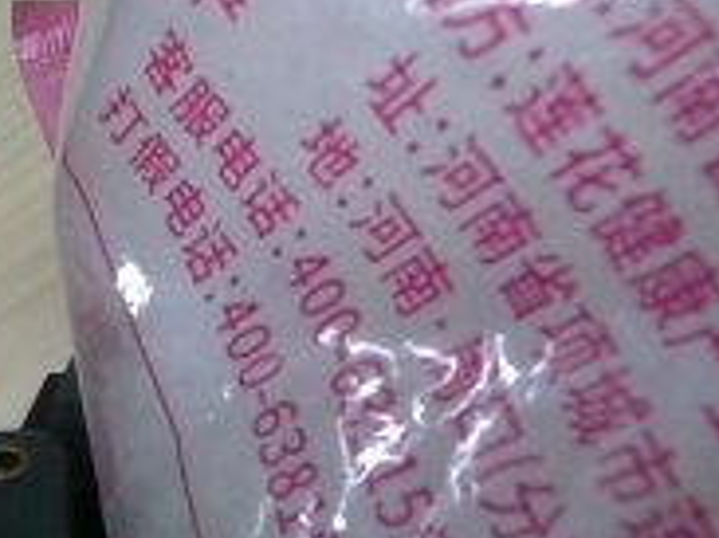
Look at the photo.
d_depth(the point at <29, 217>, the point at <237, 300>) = 137 mm
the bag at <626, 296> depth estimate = 59 mm
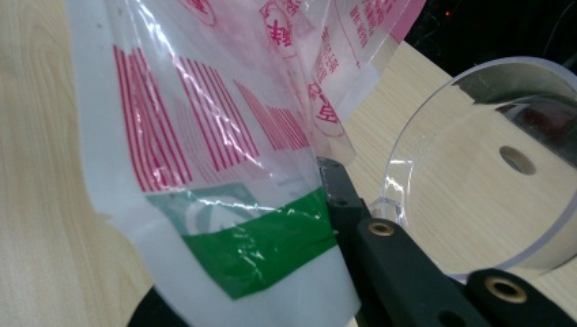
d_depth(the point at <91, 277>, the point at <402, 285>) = 127 mm
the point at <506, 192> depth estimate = 338 mm
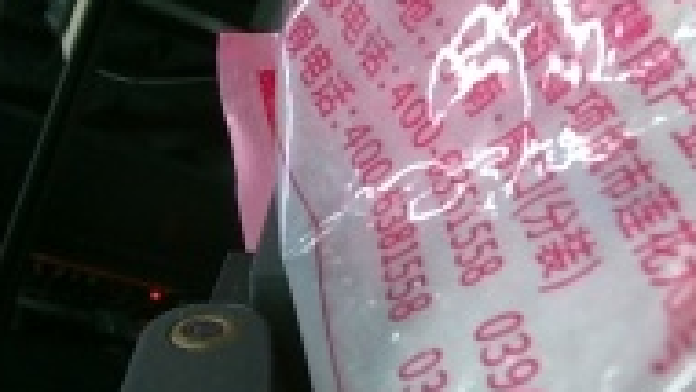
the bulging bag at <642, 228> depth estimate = 67 mm
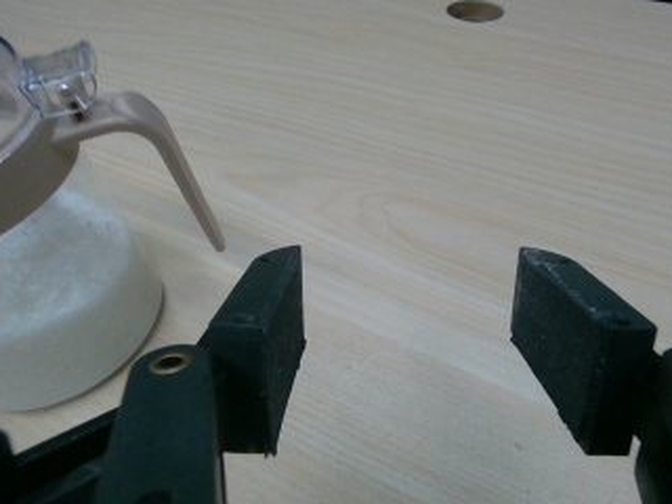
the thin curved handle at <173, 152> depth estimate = 151 mm
